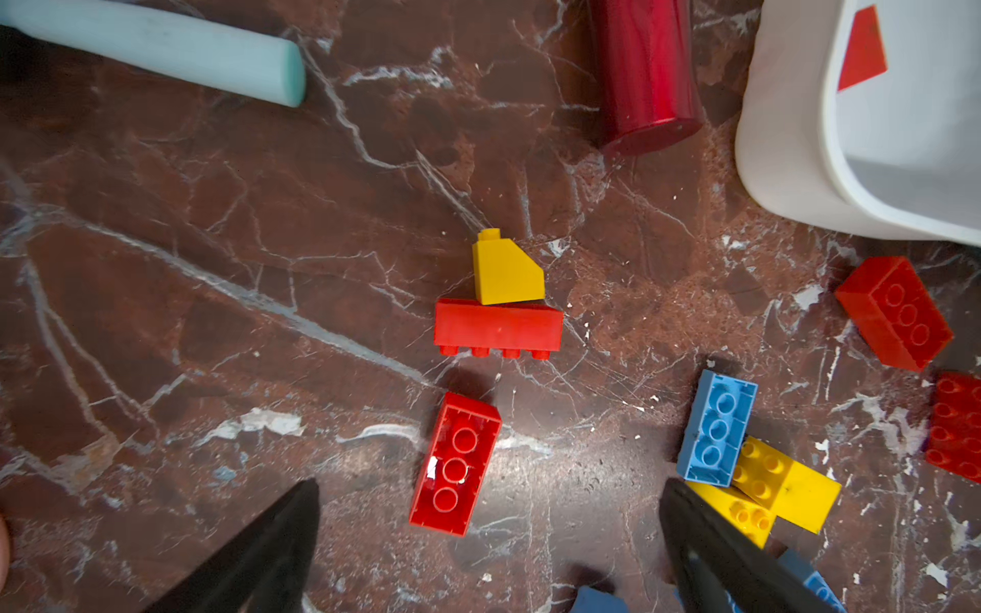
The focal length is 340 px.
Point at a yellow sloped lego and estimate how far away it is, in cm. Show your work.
Location: (788, 488)
Edges: (769, 509), (795, 461)
Size in the image = sqrt((795 - 769)^2 + (509 - 461)^2) = 55 px
Physical size ≈ 3.0 cm
Depth = focal length * physical size / size in the image = 340 * 3.0 / 55 = 18.5 cm
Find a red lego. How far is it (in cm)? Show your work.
Location: (468, 424)
Edges: (427, 456), (483, 475)
Size in the image = sqrt((483 - 427)^2 + (475 - 456)^2) = 59 px
Physical size ≈ 3.2 cm
Depth = focal length * physical size / size in the image = 340 * 3.2 / 59 = 18.4 cm
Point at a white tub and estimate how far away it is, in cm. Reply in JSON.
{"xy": [860, 160], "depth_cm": 21.5}
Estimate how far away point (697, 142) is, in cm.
20.5
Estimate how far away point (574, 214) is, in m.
0.200
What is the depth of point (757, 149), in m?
0.179
